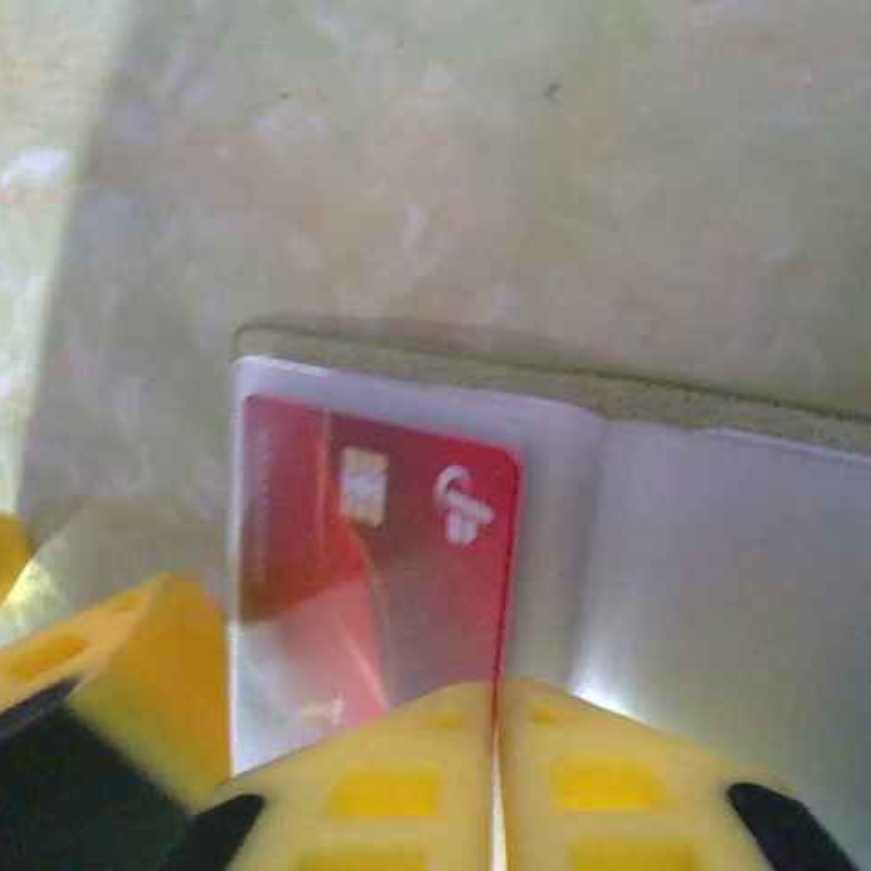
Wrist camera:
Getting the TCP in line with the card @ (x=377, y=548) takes two centimetres to the left and one centimetre up.
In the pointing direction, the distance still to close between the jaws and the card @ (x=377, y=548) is three centimetres.
